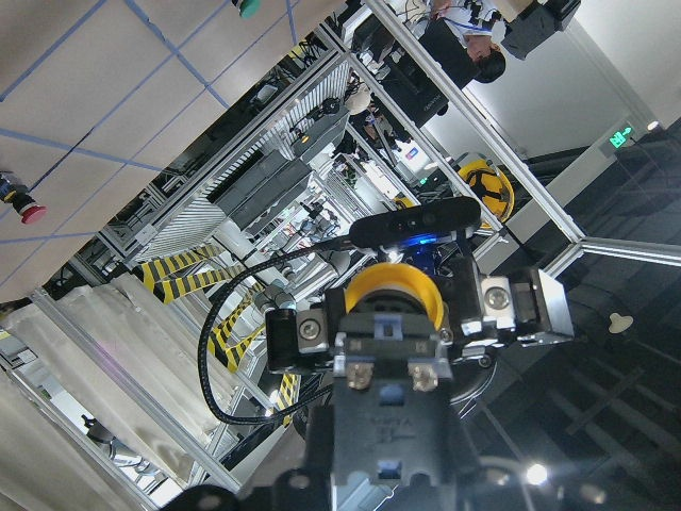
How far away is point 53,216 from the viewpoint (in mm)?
1012

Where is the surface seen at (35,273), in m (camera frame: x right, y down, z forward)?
(-0.757, 0.038, 1.211)

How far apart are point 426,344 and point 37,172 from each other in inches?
34.45

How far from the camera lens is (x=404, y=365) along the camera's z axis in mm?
131

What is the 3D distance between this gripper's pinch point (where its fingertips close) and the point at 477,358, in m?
0.088

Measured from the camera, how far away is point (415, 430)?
5.02 inches

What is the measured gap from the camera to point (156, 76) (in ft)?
2.802

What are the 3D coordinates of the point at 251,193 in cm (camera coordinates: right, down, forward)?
(-41.8, -29.3, 224.8)

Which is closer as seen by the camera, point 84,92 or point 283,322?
point 283,322

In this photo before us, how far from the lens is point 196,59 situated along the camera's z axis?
3.001 feet

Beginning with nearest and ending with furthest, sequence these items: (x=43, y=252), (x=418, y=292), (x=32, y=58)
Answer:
(x=418, y=292) < (x=32, y=58) < (x=43, y=252)

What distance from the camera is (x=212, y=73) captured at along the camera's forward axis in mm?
1028

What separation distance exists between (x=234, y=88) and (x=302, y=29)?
22.7cm

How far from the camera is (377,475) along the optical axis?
12.5cm

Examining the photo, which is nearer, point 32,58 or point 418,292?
point 418,292

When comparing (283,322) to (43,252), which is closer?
(283,322)

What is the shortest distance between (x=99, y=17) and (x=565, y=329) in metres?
0.649

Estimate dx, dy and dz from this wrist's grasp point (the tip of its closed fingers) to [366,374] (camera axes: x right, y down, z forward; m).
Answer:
(-0.006, -0.027, -0.031)

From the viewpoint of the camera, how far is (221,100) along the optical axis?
1213mm

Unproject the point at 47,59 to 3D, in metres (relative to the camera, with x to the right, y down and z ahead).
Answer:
(-0.361, -0.242, 0.600)

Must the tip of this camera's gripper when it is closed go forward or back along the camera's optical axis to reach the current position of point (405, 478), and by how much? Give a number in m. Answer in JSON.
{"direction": "back", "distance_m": 0.036}

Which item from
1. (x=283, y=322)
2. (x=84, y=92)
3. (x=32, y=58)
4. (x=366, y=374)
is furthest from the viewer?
(x=84, y=92)

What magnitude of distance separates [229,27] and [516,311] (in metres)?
0.876

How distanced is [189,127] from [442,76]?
63.5 centimetres

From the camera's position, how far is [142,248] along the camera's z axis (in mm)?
1983

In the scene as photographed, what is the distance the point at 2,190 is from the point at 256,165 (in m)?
1.516

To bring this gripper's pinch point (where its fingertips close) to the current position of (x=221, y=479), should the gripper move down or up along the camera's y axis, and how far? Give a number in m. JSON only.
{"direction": "down", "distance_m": 0.562}
